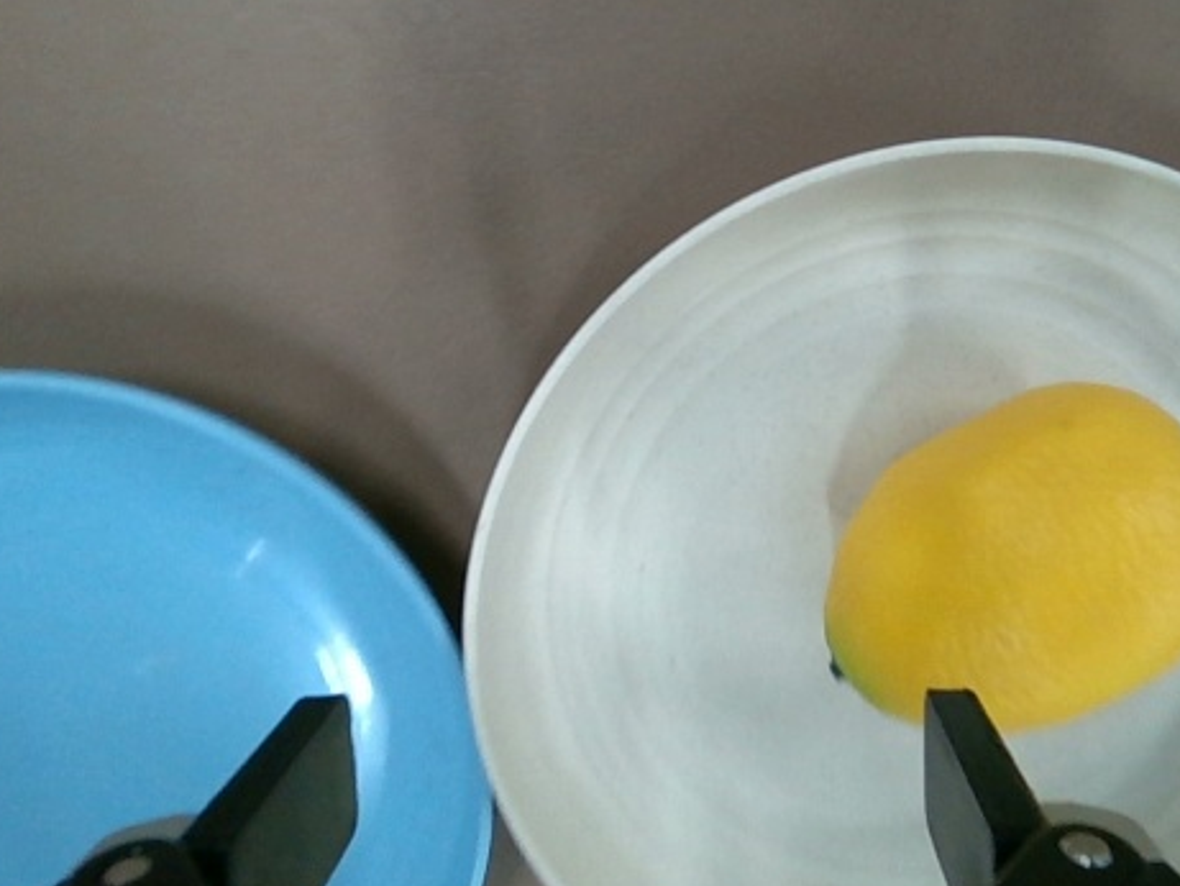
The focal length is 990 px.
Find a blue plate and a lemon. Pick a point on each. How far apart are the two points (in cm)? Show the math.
Blue plate: pixel (121, 577), depth ≈ 23.4 cm
Lemon: pixel (1037, 562), depth ≈ 18.0 cm
Gap in the image plane ≈ 20.0 cm
Depth gap = 23.4 − 18.0 = 5.4 cm
Total distance = √(gap in the image plane² + depth gap²) = √(20.0² + 5.4²) = 20.7 cm
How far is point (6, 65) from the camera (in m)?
0.218
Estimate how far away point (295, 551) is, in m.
0.233
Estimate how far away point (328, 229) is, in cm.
22.7
